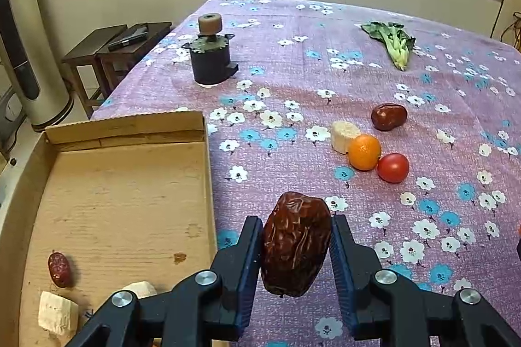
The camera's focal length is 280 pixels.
Which horizontal direction does the tomato @ (x=394, y=165) take toward the brown knob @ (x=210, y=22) in this image, right or left? -> left
Against the cardboard tray @ (x=118, y=194), is the brown knob positioned right or left in this shot? -> right
Hey, quick question: would the wrinkled date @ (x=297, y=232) be too wide for the gripper if the fingers open to 0.011 m? True or false? -> true
Is the wrinkled date closer to the camera or farther from it than the tomato @ (x=394, y=165)? -> closer
the move from the brown knob @ (x=210, y=22) to the wrinkled date @ (x=297, y=232) in camera left/right, up/down, forward/back? -> 0.114 m to the right; 0.203 m down; 0.237 m back
In the image, does the wrinkled date appear up or down from the tomato @ (x=394, y=165)? -> down
When the cardboard tray @ (x=118, y=194) is moved over to the wrinkled date, does it end up farther from the camera or closer to it? -> closer
